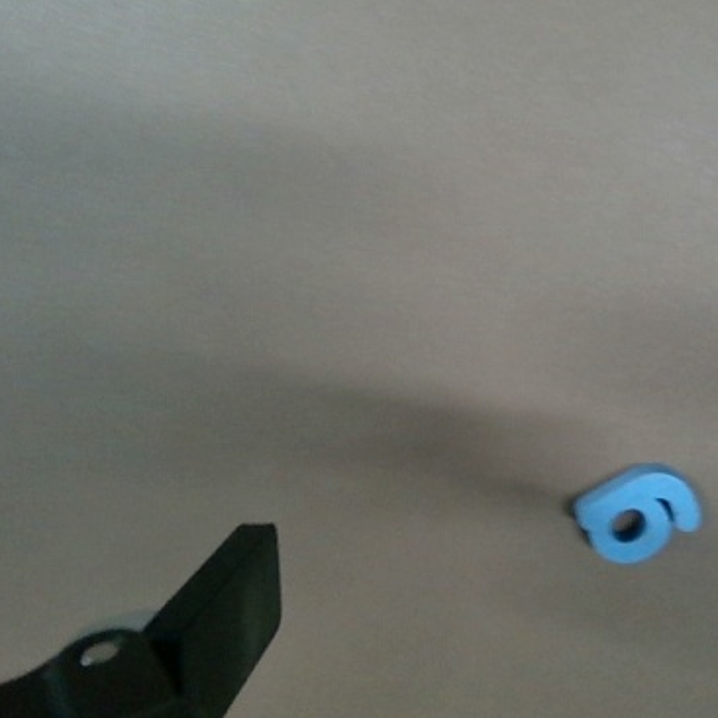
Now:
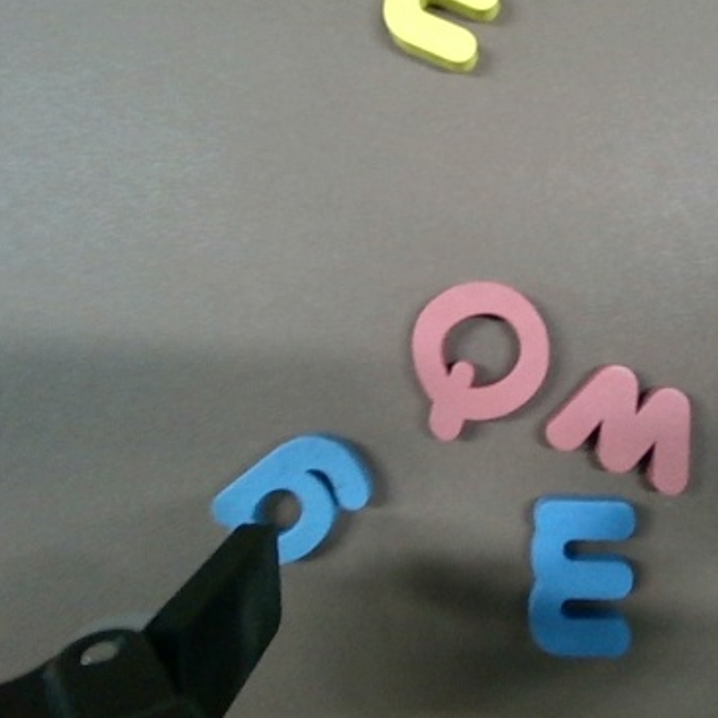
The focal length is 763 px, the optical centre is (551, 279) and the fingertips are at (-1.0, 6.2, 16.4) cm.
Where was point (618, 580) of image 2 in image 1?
out of view
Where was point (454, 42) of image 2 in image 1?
out of view
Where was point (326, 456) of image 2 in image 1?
[672, 489]
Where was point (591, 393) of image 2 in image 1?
out of view
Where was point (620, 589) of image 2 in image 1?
out of view
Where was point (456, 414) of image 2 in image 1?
out of view
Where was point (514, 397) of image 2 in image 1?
out of view
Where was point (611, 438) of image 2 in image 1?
out of view
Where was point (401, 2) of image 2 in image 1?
out of view
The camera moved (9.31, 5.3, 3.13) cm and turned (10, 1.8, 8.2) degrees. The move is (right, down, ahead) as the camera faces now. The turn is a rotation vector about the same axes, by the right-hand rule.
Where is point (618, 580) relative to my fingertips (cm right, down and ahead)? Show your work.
In image 1: out of view, so can't triangulate
Depth by eye ≈ 17.9 cm
Right of the camera = (x - centre x) × depth / focal length = (618 - 551) × 17.9 / 763 = 1.6 cm
Down from the camera = (y - centre y) × depth / focal length = (580 - 279) × 17.9 / 763 = 7.1 cm
From the fingertips = (right, down, depth) - fingertips = (1.6, 7.1, 17.9) - (-1.0, 6.2, 16.4) = (2.6, 0.9, 1.5) cm
Between the fingers? maybe
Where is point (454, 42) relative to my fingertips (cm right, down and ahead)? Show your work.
In image 1: out of view, so can't triangulate
Depth by eye ≈ 18.3 cm
Right of the camera = (x - centre x) × depth / focal length = (454 - 551) × 18.3 / 763 = -2.3 cm
Down from the camera = (y - centre y) × depth / focal length = (42 - 279) × 18.3 / 763 = -5.7 cm
From the fingertips = (right, down, depth) - fingertips = (-2.3, -5.7, 18.3) - (-1.0, 6.2, 16.4) = (-1.3, -11.9, 1.9) cm
Between the fingers? no
